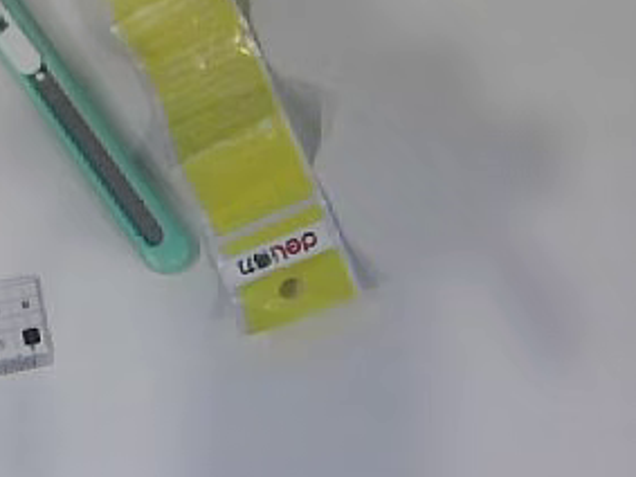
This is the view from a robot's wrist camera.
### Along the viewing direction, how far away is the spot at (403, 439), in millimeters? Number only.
329

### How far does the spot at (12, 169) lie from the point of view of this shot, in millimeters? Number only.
355

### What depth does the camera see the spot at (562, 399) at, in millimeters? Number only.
325

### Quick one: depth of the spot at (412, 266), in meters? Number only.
0.336

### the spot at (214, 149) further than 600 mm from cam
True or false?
false

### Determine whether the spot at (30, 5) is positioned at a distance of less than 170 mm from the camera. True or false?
false

